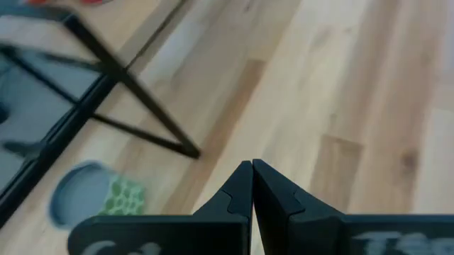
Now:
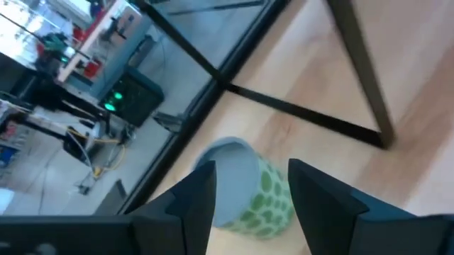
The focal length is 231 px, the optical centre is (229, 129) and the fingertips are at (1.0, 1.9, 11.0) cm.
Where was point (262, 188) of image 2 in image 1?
[113, 194]
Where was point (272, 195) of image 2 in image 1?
[121, 198]
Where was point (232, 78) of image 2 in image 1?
[95, 108]
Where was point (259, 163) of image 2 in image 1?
[111, 178]
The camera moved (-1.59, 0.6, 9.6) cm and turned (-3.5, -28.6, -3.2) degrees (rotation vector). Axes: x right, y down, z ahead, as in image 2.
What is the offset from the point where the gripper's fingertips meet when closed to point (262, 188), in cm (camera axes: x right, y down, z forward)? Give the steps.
Match in image 1: (113, 194)
Lens distortion: small, but the point shifts too little to triangulate reliably
Estimated depth ≈ 14.4 cm
Right of the camera = (x − centre x) × depth / focal length = (262 − 229) × 14.4 / 231 = 2.1 cm
Down from the camera = (y − centre y) × depth / focal length = (188 − 129) × 14.4 / 231 = 3.7 cm
Offset = (right, down, depth) − fingertips = (2.1, 3.7, 14.4) − (1.0, 1.9, 11.0) = (1.1, 1.8, 3.4) cm
Between the fingers? no
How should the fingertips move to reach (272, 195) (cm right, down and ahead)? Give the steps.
Match in image 1: (121, 198)
Lens distortion: small
With the camera's turn undone = (121, 198) rotated by (3.5, 28.6, 3.2) degrees = (241, 175)
Shift in x = 241 − 272 = -31 px
Pixels from centre = 241 − 229 = 12 px
Depth = (focal length × move right − pixels from centre × move ahead) / shift = (231 × (-1.59) − 12 × 9.6) / (-31) = (-367.29 − 115.2) / (-31) = -482.49 / (-31) = 15.6 cm
Right of the camera = (x − centre x) × depth / focal length = (272 − 229) × 15.6 / 231 = 2.9 cm
Down from the camera = (y − centre y) × depth / focal length = (195 − 129) × 15.6 / 231 = 4.5 cm
Offset = (right, down, depth) − fingertips = (2.9, 4.5, 15.6) − (1.0, 1.9, 11.0) = (1.9, 2.6, 4.6) cm
Between the fingers? no
